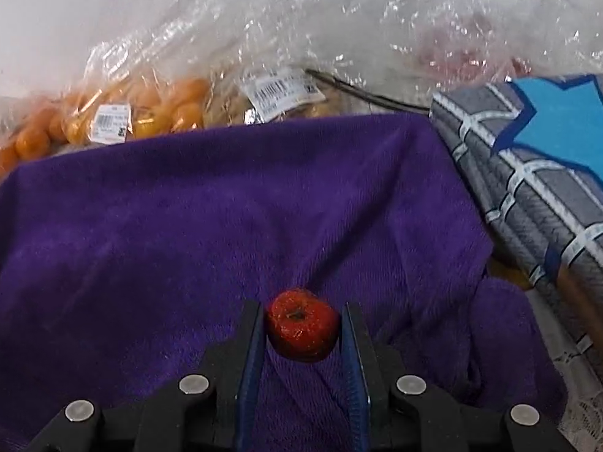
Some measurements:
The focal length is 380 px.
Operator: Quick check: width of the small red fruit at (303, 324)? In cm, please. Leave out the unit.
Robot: 2.3
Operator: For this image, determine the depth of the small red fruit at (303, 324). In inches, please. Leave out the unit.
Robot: 4.2
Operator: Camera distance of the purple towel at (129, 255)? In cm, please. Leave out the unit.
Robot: 20.6
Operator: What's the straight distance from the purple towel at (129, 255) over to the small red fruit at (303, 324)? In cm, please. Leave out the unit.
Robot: 14.3
